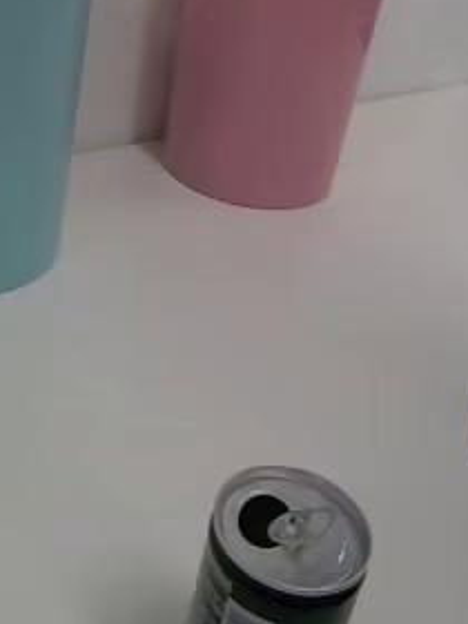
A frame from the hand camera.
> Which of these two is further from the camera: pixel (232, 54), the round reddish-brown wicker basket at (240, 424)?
I can't spot any round reddish-brown wicker basket.
> Would you say the can at (268, 622) sits under 50 cm away from the camera?
Yes
